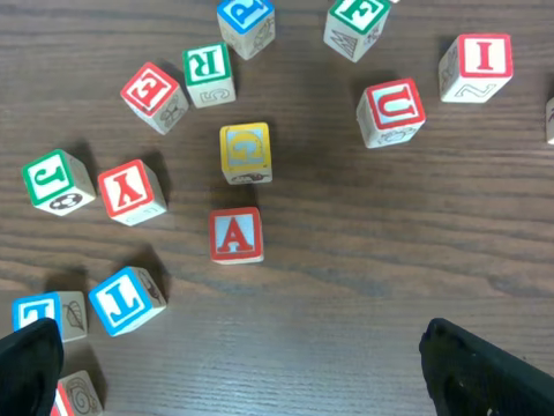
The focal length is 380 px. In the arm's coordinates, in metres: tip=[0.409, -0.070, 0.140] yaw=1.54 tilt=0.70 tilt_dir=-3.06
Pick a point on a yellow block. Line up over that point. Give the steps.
Yellow block: at (245, 150)
Going straight down, the gripper lands at: (256, 316)
Error right in the picture ≈ -0.006 m
Error up in the picture ≈ 0.099 m
Picture right, in the arm's axes = (cos(yaw), sin(yaw)) = (cos(1.54), sin(1.54)) = (0.031, 1.000)
Picture up, in the arm's axes = (-sin(yaw), cos(yaw)) = (-1.000, 0.031)
Move = error right × picture right + error up × picture up = -0.006 × (0.031, 1.000) + 0.099 × (-1.000, 0.031) = (-0.099, -0.003) m
Target = tip + move = (0.409, -0.070) + (-0.099, -0.003) = (0.310, -0.073) m
Distance to move = √((-0.099)² + (-0.003)²) = 0.099 m
Lined up before the move (within 0.02 m)? 0.099 ≥ 0.02, so no
